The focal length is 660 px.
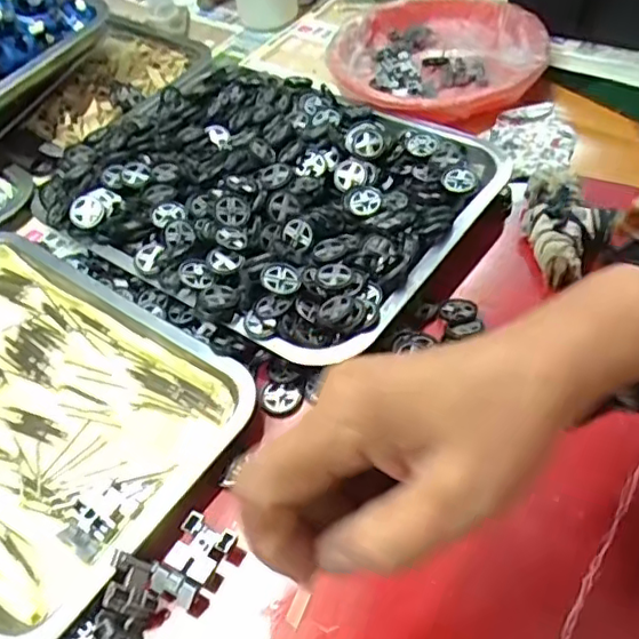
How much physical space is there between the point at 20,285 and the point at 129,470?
8.29 inches

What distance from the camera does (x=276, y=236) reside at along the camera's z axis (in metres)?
0.496

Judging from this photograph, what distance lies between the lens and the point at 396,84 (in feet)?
2.043

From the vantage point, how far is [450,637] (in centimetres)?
36.7

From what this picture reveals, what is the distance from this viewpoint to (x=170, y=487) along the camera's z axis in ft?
1.344

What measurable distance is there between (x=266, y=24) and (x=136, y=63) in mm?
150

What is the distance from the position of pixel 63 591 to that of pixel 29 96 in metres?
0.471

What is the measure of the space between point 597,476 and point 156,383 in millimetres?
289

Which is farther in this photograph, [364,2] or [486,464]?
[364,2]

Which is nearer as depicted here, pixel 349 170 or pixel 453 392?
pixel 453 392

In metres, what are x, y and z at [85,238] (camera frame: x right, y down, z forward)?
(-0.189, -0.065, 0.537)

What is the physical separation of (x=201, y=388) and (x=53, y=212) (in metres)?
0.221

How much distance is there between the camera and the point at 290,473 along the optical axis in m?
0.228

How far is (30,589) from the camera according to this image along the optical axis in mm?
379

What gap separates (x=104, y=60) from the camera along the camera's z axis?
2.442 feet

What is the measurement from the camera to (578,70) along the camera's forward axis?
62.5 cm

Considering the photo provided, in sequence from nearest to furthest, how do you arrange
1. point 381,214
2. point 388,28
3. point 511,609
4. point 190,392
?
point 511,609, point 190,392, point 381,214, point 388,28

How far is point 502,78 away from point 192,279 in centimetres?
35.8

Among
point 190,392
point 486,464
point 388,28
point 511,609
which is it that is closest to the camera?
point 486,464

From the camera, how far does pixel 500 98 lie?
0.565m

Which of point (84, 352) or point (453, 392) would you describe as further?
point (84, 352)

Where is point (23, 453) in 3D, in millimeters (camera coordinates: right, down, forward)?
(-197, 89, 442)

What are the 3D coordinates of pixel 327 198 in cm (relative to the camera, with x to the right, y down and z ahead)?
(0.7, -9.8, 53.8)
